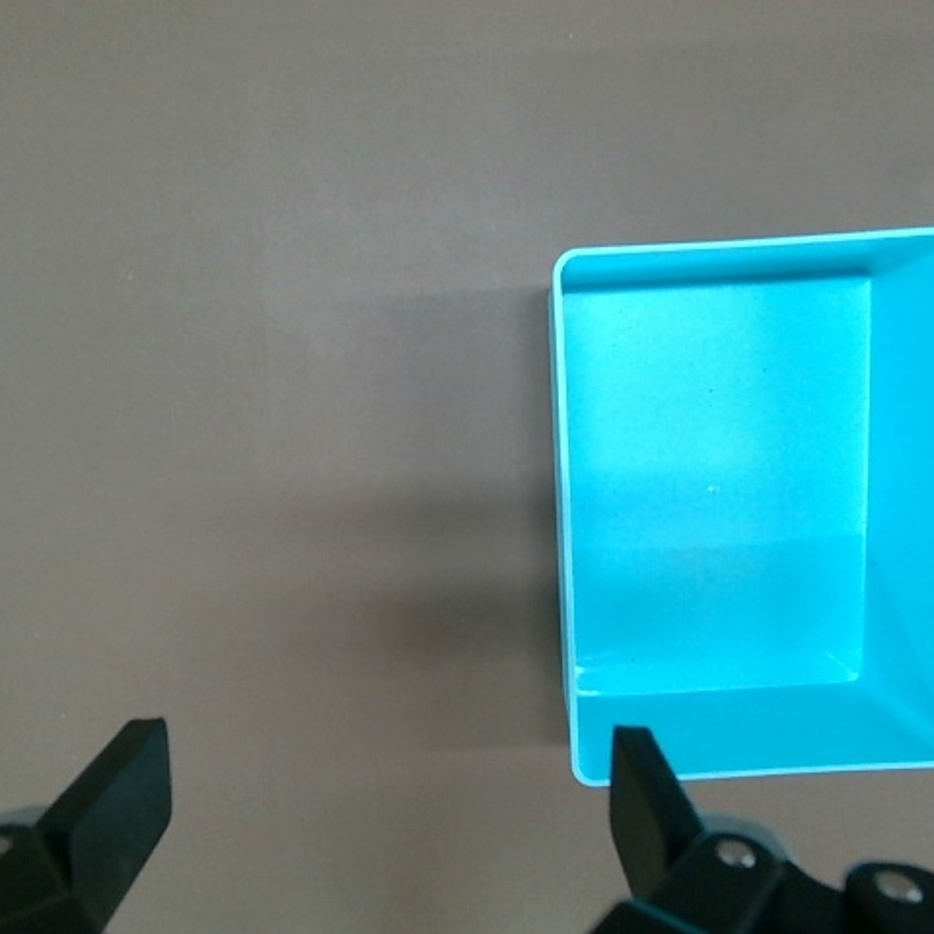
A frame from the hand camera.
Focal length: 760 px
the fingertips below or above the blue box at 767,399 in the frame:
below
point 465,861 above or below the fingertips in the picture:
below
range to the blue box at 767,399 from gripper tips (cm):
43.9
